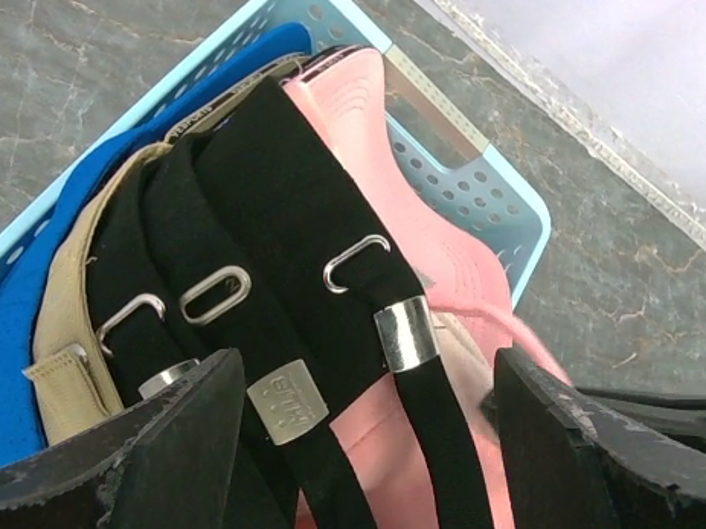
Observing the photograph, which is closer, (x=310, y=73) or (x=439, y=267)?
(x=310, y=73)

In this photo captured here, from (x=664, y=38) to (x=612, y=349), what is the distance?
24.0 cm

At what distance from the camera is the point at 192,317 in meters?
0.17

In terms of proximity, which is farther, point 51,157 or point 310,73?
point 51,157

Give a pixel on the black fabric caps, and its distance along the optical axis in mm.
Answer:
(275, 212), 183 mm

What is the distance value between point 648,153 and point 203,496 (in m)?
0.51

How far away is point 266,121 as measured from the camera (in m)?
0.20

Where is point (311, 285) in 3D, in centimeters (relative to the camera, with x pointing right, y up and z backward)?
(-1.2, -0.7, -18.1)

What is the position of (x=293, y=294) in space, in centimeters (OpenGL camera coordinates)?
(-1.8, -0.9, -18.1)

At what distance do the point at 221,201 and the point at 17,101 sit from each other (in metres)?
0.20

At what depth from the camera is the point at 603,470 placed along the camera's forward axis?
0.08 m

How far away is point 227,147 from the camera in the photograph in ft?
0.64

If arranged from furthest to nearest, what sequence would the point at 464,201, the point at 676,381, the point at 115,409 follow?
the point at 676,381
the point at 464,201
the point at 115,409

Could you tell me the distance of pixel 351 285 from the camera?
0.18 m

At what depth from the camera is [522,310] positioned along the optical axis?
44.5 cm

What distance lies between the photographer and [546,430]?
100 mm

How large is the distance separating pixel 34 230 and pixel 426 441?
171 millimetres

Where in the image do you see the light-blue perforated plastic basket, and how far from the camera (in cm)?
(476, 194), 37.1 cm

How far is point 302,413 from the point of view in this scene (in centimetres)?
17.4
